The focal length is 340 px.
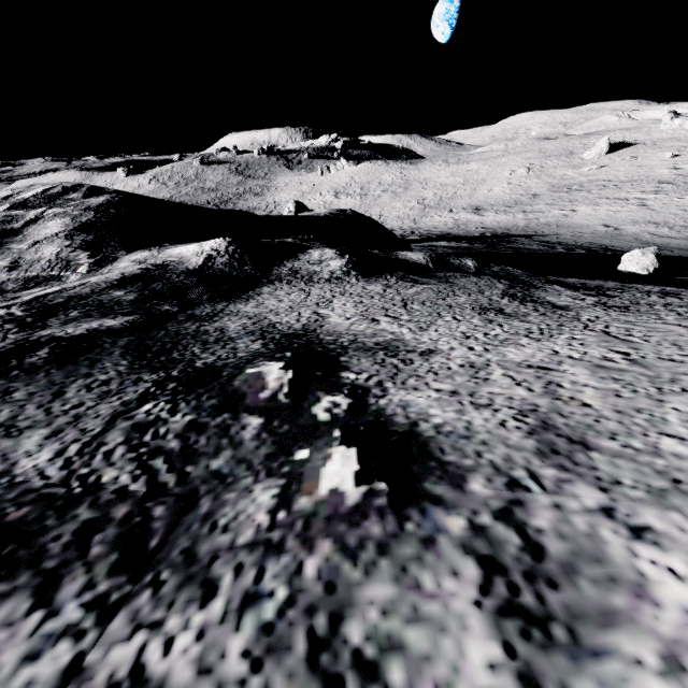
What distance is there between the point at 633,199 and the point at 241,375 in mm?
39982

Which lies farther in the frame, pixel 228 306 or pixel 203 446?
pixel 228 306

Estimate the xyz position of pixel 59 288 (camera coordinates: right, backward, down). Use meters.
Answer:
(-2.00, -2.42, -0.39)

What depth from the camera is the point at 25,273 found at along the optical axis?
10.8 feet

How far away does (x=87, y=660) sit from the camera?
547mm

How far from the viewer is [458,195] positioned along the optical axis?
4847 centimetres

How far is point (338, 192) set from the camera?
6531 centimetres

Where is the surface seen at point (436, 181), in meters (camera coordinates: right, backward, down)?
(15.40, -56.97, -26.97)

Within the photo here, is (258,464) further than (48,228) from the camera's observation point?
No

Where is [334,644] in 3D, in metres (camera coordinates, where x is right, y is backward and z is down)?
(-0.01, -0.52, 0.46)

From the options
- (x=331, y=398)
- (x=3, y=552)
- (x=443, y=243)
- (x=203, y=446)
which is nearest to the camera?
(x=3, y=552)

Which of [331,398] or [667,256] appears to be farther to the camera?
[667,256]

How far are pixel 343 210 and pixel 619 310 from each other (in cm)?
747

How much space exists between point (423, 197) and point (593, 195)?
75.2 ft

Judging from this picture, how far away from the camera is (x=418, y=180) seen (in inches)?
2392

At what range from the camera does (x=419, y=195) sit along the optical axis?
173 ft

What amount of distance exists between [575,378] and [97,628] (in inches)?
54.9

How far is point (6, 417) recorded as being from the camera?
3.74ft

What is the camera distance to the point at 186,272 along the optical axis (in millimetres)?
2904

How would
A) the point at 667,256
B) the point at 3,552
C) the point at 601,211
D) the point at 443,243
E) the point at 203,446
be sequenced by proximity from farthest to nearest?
the point at 601,211
the point at 443,243
the point at 667,256
the point at 203,446
the point at 3,552

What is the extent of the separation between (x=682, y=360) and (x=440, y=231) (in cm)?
2863

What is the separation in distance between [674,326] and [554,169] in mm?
58318

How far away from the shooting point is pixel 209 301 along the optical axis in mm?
2363
